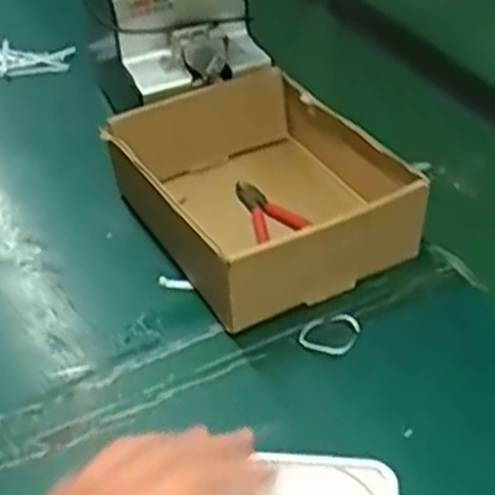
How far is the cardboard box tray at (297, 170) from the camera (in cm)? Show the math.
Endpoints: (167, 254), (409, 164)
Physical span ≈ 20.7 cm
Span in pixels = sqrt((409 - 167)^2 + (254 - 164)^2) = 258 px
Focal length ≈ 840 px
Distance = focal length * physical span / span in pixels = 840 * 20.7 / 258 = 67.4 cm
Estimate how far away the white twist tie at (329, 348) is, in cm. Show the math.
Endpoints: (297, 342), (360, 327)
Physical span ≈ 4.6 cm
Span in pixels = sqrt((360 - 297)^2 + (342 - 327)^2) = 65 px
Distance = focal length * physical span / span in pixels = 840 * 4.6 / 65 = 59.4 cm
